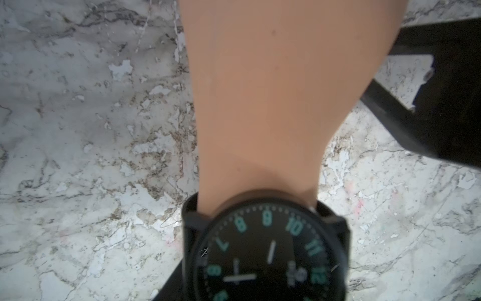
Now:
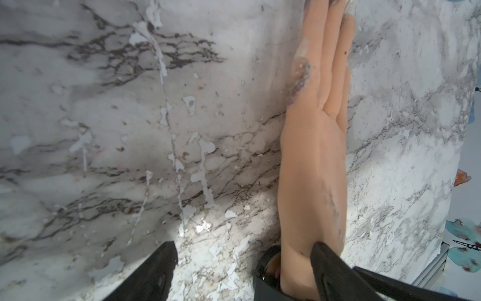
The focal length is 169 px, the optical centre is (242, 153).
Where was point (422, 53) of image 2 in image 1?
out of view
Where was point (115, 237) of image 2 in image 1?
[132, 44]
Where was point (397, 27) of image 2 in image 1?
out of view
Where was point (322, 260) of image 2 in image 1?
on the gripper
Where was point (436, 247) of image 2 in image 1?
out of view
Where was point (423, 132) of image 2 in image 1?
out of view
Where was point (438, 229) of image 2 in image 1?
out of view
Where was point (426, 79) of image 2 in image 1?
out of view
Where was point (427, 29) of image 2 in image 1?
out of view
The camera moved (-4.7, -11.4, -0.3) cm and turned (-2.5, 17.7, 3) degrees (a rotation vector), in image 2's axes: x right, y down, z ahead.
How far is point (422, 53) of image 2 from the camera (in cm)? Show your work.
Match in image 1: out of view, so can't triangulate
Depth ≈ 21.9 cm
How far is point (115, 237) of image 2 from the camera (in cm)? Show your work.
Match in image 1: (132, 44)
Lens distortion: small, but non-square pixels can throw off triangulation
Depth ≈ 9.0 cm
